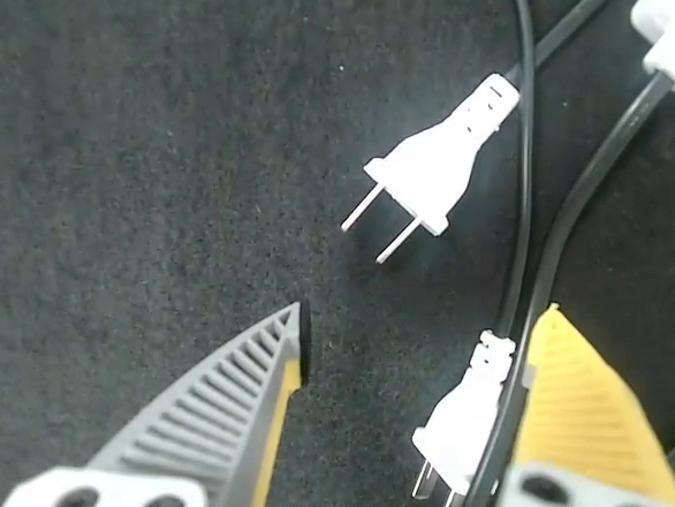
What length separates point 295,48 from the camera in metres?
0.128

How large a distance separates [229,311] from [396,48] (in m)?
0.081

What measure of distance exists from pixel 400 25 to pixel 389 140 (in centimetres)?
2.7

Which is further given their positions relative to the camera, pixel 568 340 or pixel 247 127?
pixel 247 127

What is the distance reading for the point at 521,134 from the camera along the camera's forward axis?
13.0 centimetres

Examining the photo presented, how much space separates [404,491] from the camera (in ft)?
0.508

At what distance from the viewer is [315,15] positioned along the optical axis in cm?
12.6

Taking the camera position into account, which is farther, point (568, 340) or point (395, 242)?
point (395, 242)

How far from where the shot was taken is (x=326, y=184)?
0.135 metres

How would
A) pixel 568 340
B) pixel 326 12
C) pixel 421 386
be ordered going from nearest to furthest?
pixel 568 340, pixel 326 12, pixel 421 386

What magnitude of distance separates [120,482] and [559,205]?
0.114m

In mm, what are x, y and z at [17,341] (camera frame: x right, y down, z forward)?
(-91, 25, 150)

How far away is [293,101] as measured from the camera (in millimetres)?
131

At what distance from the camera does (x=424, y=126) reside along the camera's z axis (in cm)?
13.1

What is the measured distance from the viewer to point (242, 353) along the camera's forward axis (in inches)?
4.24

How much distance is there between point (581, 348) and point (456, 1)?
83 millimetres

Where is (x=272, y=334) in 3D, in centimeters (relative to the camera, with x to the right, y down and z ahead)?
(-1.4, 1.8, 11.6)

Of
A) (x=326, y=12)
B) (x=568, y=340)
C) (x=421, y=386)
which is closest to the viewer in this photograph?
(x=568, y=340)

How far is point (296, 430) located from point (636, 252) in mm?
103

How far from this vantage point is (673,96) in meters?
0.126

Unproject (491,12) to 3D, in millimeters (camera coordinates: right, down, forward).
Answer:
(37, -57, 124)

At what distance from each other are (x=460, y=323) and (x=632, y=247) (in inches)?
1.88
